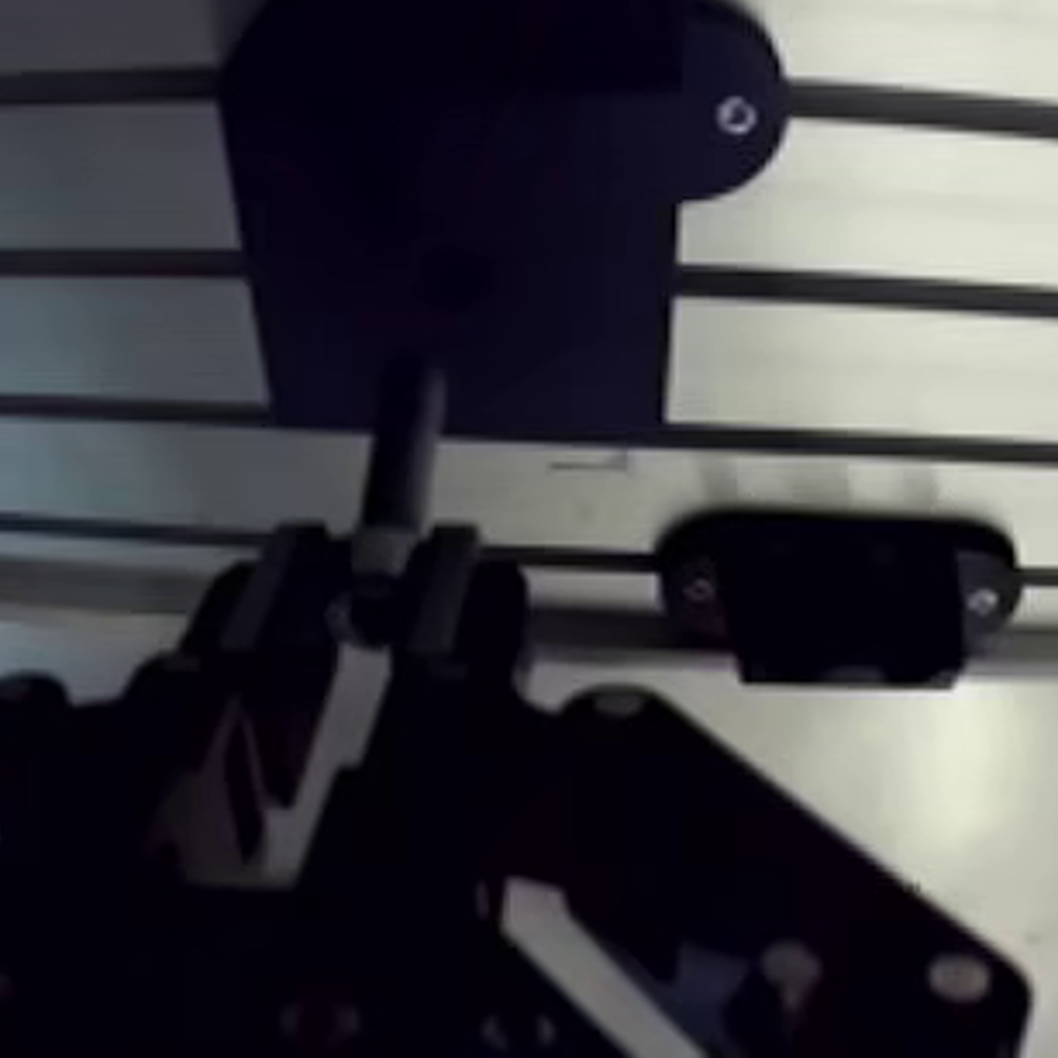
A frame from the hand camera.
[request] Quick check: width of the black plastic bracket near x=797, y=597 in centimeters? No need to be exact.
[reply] The width of the black plastic bracket near x=797, y=597 is 5 centimetres.
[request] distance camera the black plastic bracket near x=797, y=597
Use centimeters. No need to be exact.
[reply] The black plastic bracket near x=797, y=597 has a depth from the camera of 36 centimetres.
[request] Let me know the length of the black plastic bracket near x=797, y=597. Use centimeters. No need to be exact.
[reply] Measured along its longest side, the black plastic bracket near x=797, y=597 is about 10 centimetres.
